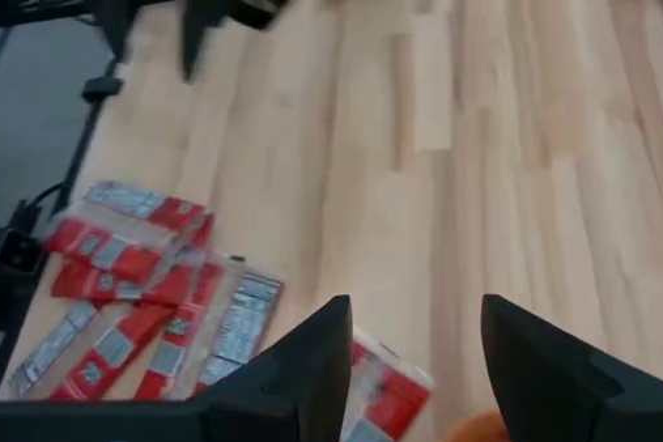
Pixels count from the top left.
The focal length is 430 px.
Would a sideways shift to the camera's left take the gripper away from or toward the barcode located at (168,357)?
Toward.
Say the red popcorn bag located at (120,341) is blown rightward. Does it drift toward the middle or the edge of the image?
The middle.
